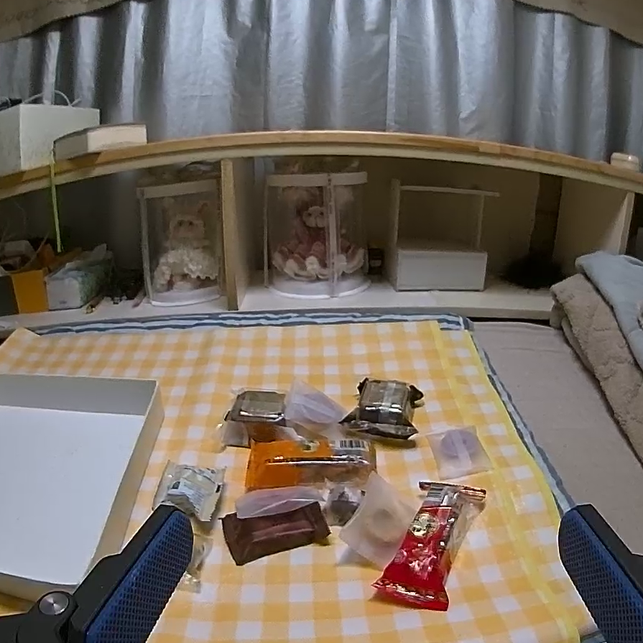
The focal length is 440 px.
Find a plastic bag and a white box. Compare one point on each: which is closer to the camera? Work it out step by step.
Plastic bag: pixel (460, 455), depth ≈ 44.4 cm
White box: pixel (41, 461), depth ≈ 38.0 cm
Compare the depths: 38.0 < 44.4
Closer to the camera: white box
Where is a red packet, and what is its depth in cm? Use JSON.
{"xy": [416, 575], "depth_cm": 31.5}
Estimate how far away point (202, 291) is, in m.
0.74
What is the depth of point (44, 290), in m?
0.69
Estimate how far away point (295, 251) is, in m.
0.76
